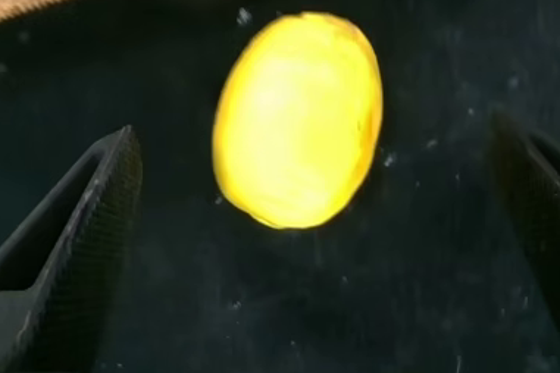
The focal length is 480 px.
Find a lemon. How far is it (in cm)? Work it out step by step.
Position in the image: (299, 116)
Opposite edges: (273, 227), (322, 13)
Apparent size = √((322 - 273)² + (227 - 13)²) = 220 px
Actual size ≈ 7.7 cm
Depth = focal length × actual size / apparent size = 480 × 7.7 / 220 = 16.8 cm
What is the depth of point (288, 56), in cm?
15.5
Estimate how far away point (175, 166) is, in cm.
20.8
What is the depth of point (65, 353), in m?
0.084
